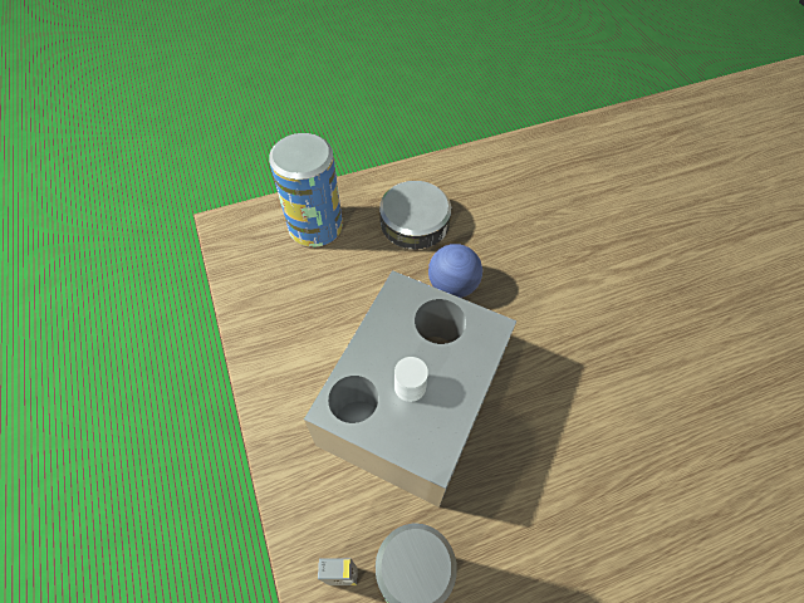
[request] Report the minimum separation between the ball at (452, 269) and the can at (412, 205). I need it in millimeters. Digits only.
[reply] 28
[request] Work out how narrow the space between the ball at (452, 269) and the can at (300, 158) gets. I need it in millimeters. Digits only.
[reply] 122
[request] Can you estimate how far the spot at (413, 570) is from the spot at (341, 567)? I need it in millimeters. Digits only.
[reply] 76
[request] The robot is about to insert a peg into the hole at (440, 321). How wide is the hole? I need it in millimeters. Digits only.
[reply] 48
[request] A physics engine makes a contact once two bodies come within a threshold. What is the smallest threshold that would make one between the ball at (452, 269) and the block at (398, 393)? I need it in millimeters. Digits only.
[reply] 29
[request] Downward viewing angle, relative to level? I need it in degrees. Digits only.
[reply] 59
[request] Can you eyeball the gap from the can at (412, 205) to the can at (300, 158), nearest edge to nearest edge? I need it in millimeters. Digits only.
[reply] 46
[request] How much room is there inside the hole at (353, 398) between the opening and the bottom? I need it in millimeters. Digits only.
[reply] 64
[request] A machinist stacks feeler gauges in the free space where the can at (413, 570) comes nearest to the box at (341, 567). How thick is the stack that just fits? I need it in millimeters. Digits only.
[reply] 20
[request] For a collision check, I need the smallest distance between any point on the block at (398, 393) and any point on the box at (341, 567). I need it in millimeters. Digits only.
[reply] 76
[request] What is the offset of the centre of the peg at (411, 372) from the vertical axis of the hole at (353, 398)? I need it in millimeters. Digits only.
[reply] 50
